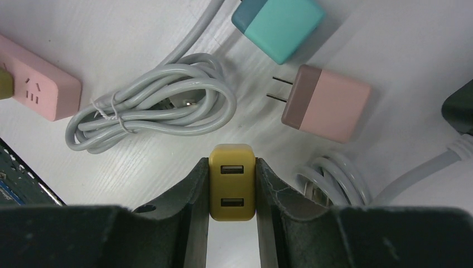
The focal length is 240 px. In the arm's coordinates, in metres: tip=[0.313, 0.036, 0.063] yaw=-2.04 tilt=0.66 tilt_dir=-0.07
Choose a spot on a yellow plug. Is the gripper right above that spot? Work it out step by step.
Yellow plug: pixel (232, 160)
Spot straight below the gripper: (232, 162)
Offset right in the picture ≈ 0.005 m
Offset up in the picture ≈ 0.008 m
Picture right, in the arm's axes = (cos(yaw), sin(yaw)) = (cos(-2.04), sin(-2.04)) = (-0.452, -0.892)
Picture up, in the arm's axes = (-sin(yaw), cos(yaw)) = (0.892, -0.452)
Move = offset right × picture right + offset up × picture up = 0.005 × (-0.452, -0.892) + 0.008 × (0.892, -0.452) = (0.005, -0.008) m
Target = tip + move = (0.313, 0.036) + (0.005, -0.008) = (0.318, 0.028) m
Distance to move = √(0.005² + (-0.008)²) = 0.009 m
Lined up (within 0.02 m)? 0.009 < 0.02, so yes
